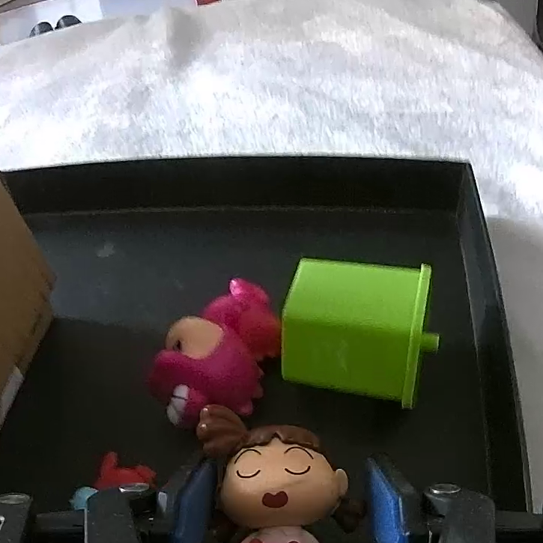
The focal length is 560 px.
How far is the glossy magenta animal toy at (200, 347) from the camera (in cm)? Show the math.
Real size ≈ 4.0 cm
Edges: (168, 331), (261, 377)
Size in pixels = sqrt((261 - 168)^2 + (377 - 331)^2) = 104 px
Depth = focal length * real size / size in pixels = 560 * 4.0 / 104 = 21.5 cm
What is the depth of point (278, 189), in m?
0.286
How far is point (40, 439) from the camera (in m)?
0.215
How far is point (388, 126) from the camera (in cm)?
35.7
